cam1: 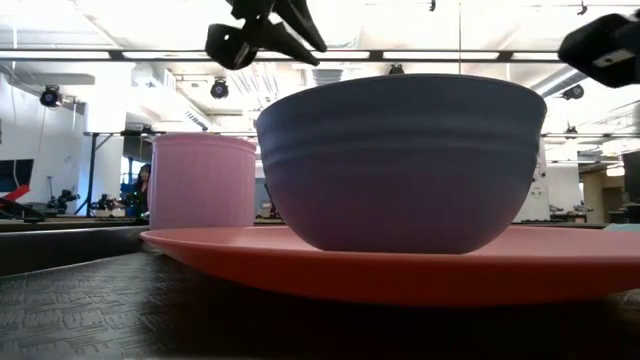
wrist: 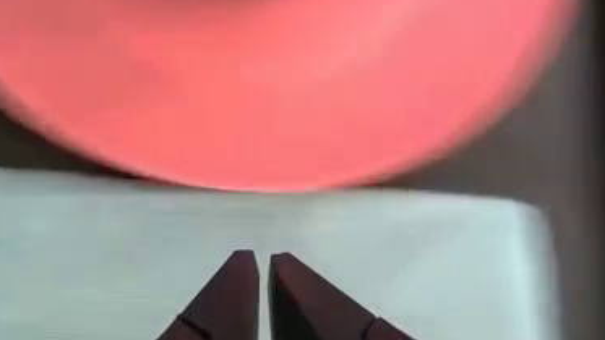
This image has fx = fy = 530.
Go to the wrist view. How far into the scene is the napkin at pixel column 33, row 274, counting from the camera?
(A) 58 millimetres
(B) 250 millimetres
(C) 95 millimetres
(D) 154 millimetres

D

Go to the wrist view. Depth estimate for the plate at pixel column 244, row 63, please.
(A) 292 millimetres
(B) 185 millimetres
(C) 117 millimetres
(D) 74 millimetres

B

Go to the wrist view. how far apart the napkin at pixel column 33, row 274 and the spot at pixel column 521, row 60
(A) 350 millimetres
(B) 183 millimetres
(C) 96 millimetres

B

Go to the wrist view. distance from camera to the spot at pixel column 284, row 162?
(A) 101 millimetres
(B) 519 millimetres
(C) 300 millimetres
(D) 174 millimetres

D

